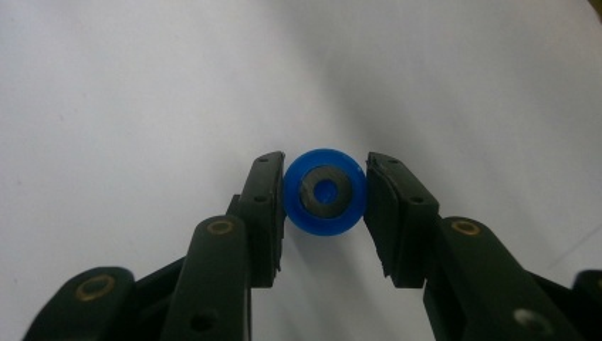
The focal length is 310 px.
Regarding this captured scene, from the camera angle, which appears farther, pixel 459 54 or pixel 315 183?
pixel 459 54

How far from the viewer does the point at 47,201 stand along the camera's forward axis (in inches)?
4.79

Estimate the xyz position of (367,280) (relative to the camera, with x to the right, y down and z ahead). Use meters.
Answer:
(0.027, 0.045, 0.125)

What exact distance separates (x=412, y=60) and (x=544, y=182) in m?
0.081

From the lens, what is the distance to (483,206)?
133 millimetres

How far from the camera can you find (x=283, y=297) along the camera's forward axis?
121 mm

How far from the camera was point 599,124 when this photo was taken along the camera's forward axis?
0.470ft

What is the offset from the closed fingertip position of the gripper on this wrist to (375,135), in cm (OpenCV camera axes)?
(2.4, -2.2, 2.4)

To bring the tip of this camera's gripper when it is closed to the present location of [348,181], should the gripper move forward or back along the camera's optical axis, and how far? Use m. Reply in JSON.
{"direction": "back", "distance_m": 0.023}

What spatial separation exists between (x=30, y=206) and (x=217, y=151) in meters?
0.076

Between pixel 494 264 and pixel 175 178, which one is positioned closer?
pixel 494 264

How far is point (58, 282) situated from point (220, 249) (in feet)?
0.314

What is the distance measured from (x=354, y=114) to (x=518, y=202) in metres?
0.082

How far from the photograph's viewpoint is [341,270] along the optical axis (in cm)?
12.5

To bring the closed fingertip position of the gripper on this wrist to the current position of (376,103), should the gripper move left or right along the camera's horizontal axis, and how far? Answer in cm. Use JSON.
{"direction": "right", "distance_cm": 2.6}

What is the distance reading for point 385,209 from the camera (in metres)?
0.083

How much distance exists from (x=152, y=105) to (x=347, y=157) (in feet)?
0.299

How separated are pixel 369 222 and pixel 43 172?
0.129 meters

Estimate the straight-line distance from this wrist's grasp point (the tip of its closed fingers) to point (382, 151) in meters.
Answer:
0.039

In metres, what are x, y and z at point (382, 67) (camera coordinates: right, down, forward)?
(0.038, -0.048, 0.143)

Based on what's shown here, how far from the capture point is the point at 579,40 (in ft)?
0.496

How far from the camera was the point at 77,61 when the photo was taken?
134mm

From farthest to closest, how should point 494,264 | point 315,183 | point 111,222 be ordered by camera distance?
point 111,222 > point 315,183 > point 494,264

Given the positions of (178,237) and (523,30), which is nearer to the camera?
(178,237)

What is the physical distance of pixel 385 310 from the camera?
123 mm

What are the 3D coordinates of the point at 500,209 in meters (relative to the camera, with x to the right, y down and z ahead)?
(0.087, 0.017, 0.133)

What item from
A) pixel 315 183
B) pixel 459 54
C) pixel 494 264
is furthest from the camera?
pixel 459 54
